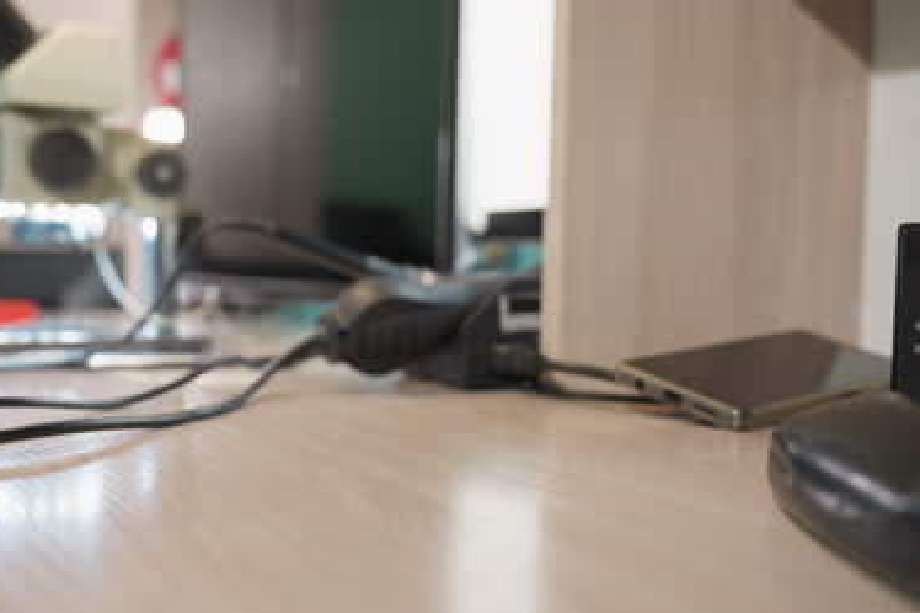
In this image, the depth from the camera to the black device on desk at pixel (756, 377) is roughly 607 mm.
